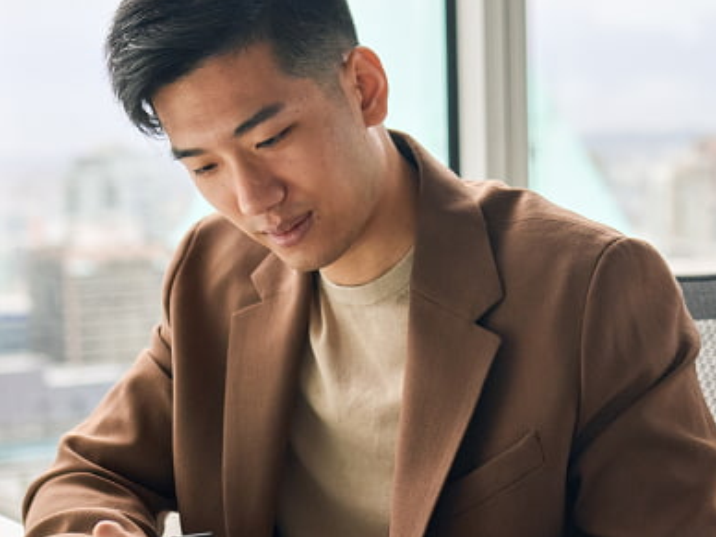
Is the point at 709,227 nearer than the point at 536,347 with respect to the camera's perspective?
No

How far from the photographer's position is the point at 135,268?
7.70 ft

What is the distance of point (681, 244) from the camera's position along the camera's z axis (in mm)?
2697

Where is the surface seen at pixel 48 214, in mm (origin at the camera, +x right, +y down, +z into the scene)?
(-384, -66, 2274)

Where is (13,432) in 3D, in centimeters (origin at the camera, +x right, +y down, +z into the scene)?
(-43, 21, 229)

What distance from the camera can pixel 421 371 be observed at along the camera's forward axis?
5.02 feet

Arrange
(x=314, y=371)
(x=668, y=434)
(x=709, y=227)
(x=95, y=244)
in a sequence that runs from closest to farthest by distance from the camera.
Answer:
1. (x=668, y=434)
2. (x=314, y=371)
3. (x=95, y=244)
4. (x=709, y=227)

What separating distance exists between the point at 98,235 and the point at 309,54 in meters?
0.84

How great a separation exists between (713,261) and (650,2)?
0.42 metres

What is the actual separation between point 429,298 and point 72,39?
888 millimetres

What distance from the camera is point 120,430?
180 cm

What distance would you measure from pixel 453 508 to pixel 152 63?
451mm

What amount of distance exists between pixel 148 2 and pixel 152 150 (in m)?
0.83

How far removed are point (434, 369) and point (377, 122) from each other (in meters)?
0.25

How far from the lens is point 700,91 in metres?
2.73

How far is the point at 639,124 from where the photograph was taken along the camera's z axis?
2.67 m

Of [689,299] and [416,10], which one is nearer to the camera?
[689,299]

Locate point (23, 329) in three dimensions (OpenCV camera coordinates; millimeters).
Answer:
(-417, 78, 2271)

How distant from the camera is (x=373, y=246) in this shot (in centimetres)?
164

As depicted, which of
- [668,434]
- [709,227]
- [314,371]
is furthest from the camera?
[709,227]

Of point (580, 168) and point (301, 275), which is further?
point (580, 168)

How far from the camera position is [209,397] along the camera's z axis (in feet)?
5.79

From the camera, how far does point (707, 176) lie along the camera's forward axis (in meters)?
2.74
